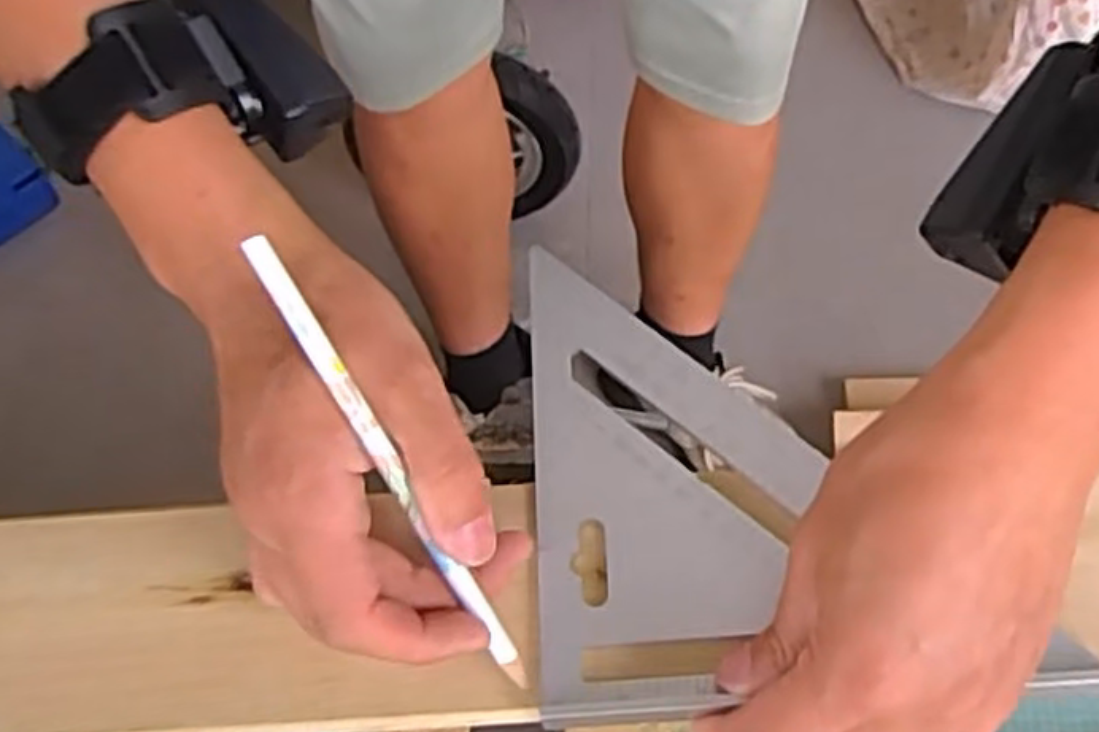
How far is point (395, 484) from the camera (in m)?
0.320
